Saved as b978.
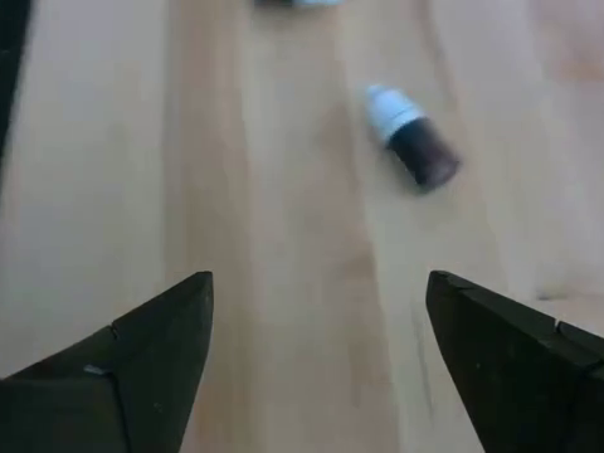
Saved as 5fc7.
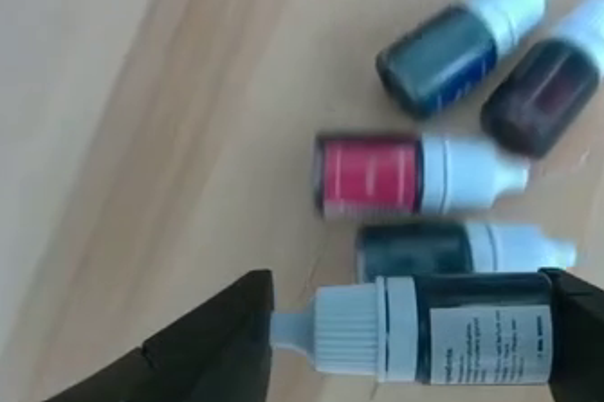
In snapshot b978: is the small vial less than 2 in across Yes.
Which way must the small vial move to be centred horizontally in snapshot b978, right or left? left
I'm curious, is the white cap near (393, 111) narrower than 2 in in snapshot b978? Yes.
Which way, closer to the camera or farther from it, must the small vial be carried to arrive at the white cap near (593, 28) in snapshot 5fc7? farther
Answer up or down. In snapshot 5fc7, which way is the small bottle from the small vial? up
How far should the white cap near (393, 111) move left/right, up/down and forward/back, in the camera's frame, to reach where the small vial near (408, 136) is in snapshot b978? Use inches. 0.2 right, 0.4 down, 0.2 back
